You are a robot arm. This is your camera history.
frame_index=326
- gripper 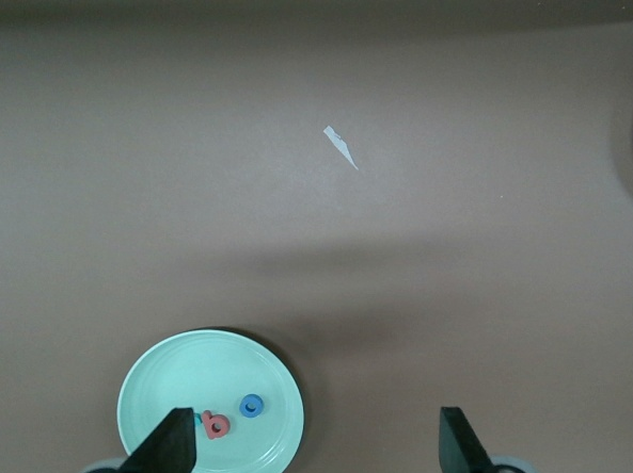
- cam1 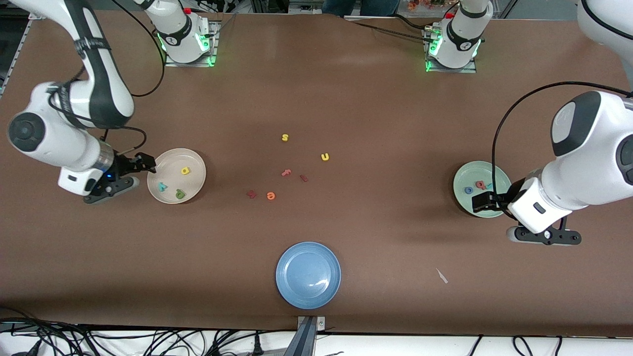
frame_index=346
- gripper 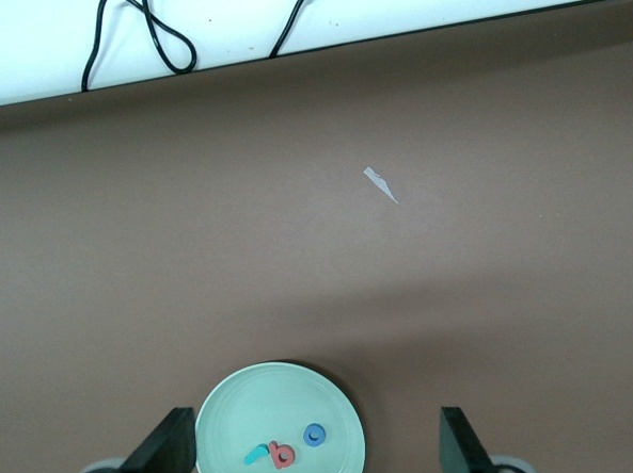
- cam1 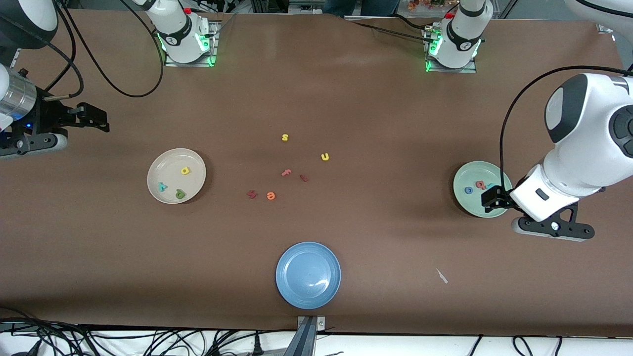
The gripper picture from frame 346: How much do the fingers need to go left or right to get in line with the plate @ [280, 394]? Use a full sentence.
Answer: The left-right offset of the plate @ [280, 394] with respect to the end effector is 66 millimeters to the left.
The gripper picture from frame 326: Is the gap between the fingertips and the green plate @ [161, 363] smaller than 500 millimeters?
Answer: Yes
